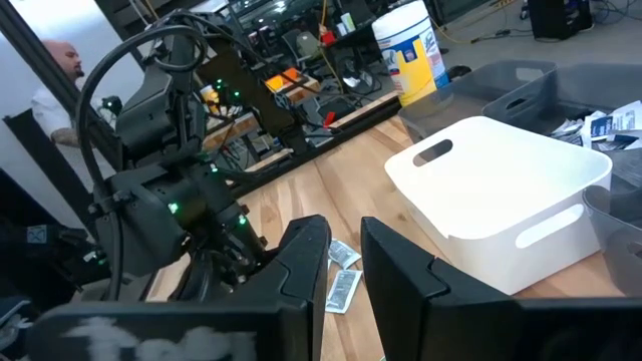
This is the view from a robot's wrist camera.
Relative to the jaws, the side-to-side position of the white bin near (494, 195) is 19.7 cm right.
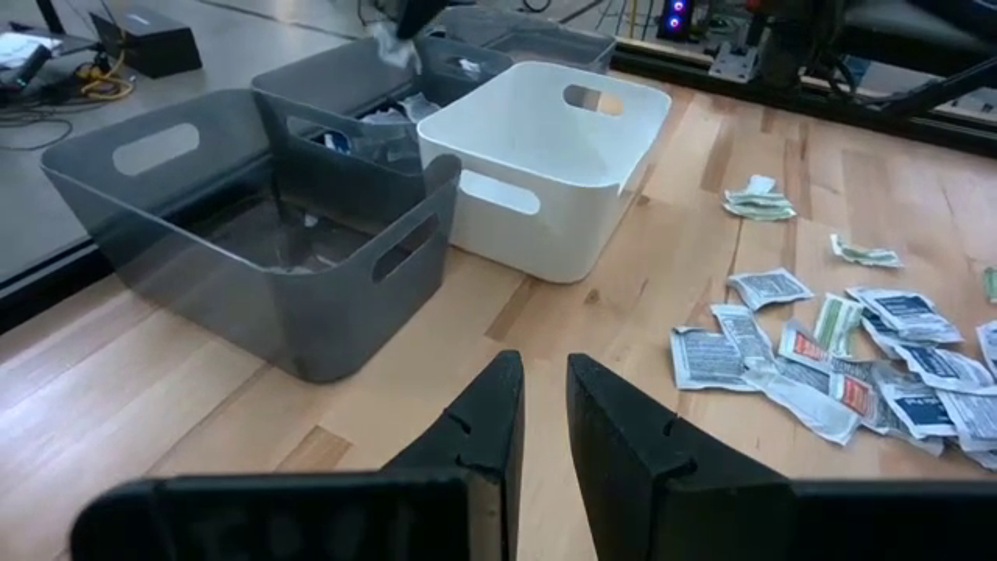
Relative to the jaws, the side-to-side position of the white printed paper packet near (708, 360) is 11.5 cm right.
